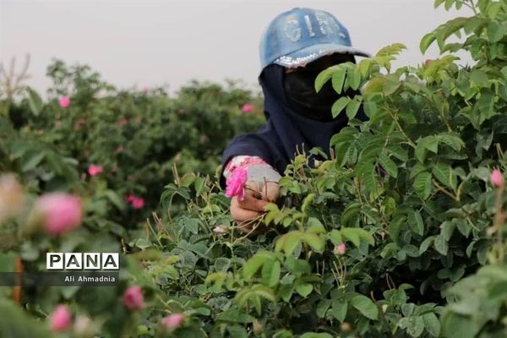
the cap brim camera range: 2.61 metres.
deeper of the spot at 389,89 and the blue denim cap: The blue denim cap.
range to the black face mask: 2.67 metres.
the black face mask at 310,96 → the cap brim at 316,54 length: 0.10 metres.
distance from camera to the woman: 2.73 metres.
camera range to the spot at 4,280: 1.69 metres.
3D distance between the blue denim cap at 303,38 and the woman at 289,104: 0.14 metres.
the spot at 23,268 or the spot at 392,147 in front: The spot at 23,268.
